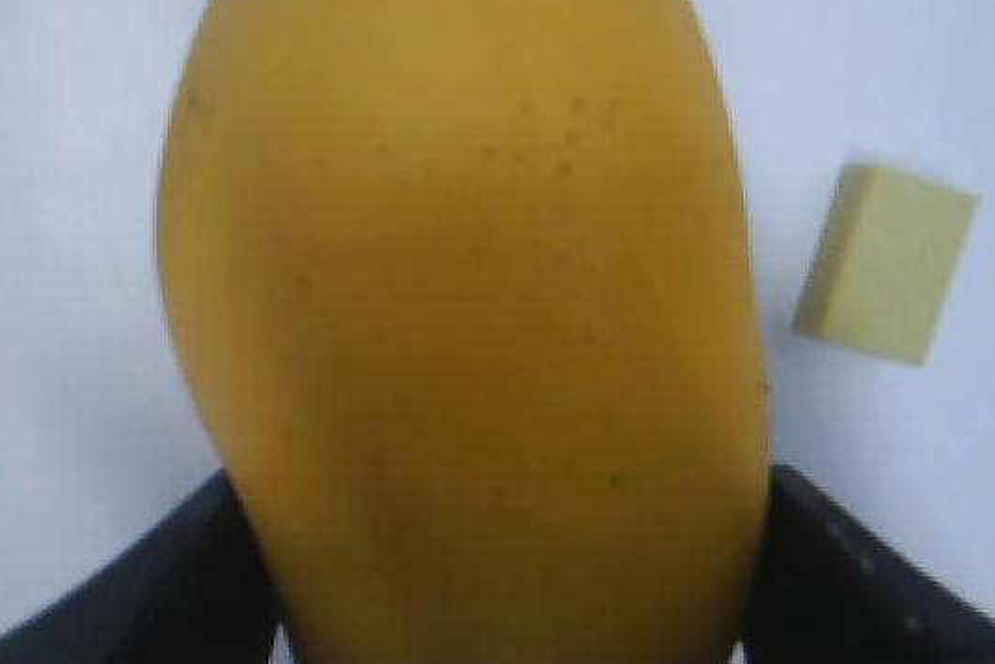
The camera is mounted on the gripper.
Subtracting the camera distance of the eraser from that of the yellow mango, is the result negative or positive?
negative
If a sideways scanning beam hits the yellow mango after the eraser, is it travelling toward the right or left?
left
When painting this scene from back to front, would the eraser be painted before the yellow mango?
yes
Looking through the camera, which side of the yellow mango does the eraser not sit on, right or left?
left
